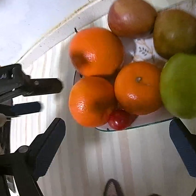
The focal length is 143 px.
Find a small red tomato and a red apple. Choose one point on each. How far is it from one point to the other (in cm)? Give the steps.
Small red tomato: at (120, 120), depth ≈ 16.1 cm
Red apple: at (131, 16), depth ≈ 16.2 cm
Difference across the image ≈ 12.5 cm
Depth difference = 16.2 - 16.1 = 0.1 cm
Total distance = √(difference across the image² + depth difference²) = √(12.5² + 0.1²) = 12.5 cm
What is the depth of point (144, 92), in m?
0.146
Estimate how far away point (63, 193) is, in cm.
21.1
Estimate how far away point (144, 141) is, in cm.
18.0
